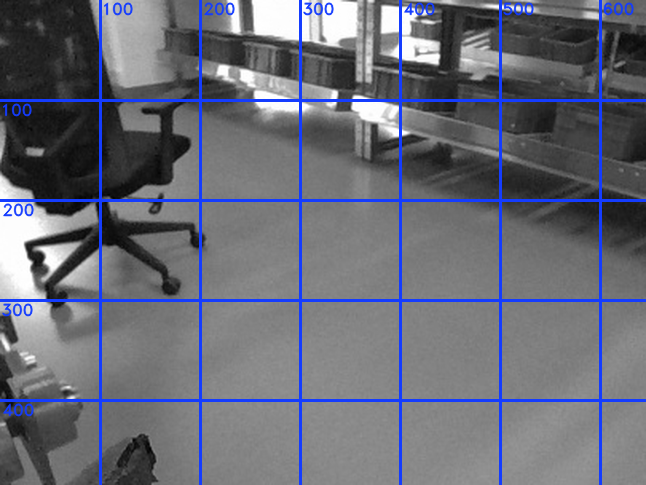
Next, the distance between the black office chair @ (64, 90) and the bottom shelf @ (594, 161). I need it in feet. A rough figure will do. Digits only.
6
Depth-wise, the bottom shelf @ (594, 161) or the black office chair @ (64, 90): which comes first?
black office chair
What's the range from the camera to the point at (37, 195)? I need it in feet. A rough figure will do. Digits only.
7
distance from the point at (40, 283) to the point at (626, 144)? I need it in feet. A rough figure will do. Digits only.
7
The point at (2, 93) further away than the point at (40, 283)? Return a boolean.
false
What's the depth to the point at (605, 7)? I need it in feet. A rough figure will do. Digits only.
7
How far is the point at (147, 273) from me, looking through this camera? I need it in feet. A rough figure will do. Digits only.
8
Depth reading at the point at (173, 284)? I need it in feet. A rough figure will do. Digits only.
7
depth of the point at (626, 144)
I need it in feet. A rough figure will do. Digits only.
7
